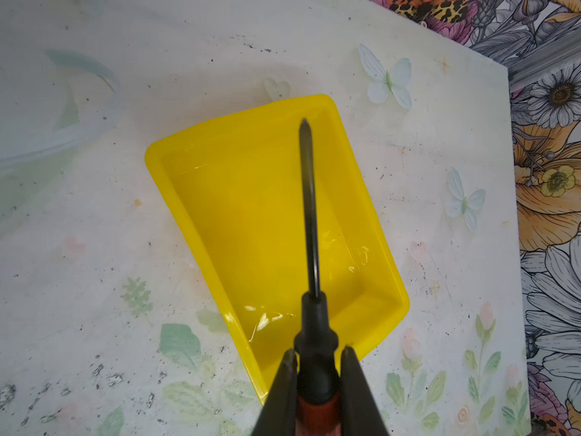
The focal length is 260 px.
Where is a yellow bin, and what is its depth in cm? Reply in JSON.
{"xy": [225, 168], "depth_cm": 27.9}
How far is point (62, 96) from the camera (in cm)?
22.8
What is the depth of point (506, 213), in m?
0.518
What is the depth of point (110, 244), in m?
0.236
